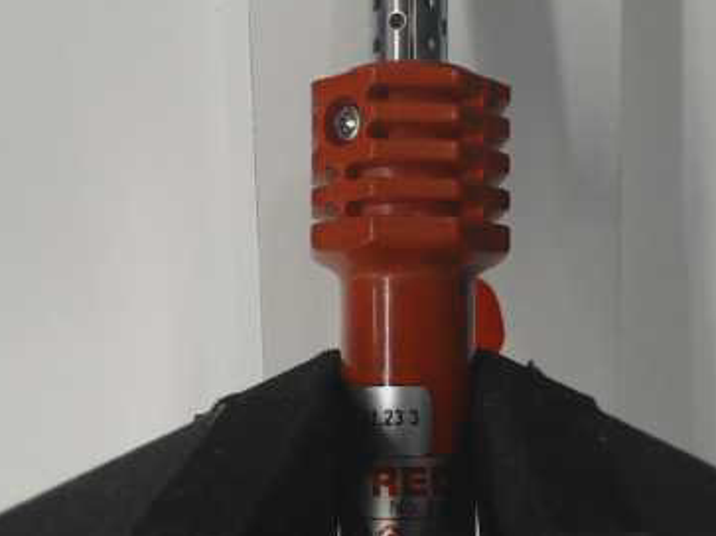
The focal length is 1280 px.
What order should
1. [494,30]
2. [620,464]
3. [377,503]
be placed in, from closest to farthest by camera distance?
[620,464]
[377,503]
[494,30]

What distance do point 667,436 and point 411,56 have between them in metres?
0.09

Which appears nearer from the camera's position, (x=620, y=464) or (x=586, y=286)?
(x=620, y=464)

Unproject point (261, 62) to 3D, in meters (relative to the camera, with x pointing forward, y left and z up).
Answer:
(0.193, 0.014, 0.030)

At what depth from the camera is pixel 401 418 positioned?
0.485 ft

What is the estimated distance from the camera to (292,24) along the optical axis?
0.19m

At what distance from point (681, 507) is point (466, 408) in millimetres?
62

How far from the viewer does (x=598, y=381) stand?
20.0 cm

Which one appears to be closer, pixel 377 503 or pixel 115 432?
pixel 377 503

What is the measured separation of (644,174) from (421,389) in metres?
0.08

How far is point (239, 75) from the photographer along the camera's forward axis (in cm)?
20.8

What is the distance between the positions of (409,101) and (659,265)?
0.08 m

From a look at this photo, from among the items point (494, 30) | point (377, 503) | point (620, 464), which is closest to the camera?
point (620, 464)

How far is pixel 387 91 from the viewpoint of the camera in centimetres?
15.0

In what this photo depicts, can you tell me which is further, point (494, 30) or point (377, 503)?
point (494, 30)

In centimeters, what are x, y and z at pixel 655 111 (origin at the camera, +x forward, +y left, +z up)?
(21.0, -4.9, 2.6)

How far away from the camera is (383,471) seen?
0.484ft

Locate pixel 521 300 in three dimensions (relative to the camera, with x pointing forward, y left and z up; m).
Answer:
(0.198, -0.025, -0.005)

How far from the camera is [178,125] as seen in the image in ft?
0.69

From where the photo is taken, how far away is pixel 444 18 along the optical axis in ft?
0.52

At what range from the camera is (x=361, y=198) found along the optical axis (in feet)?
0.49

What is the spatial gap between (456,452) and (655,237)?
0.257 feet
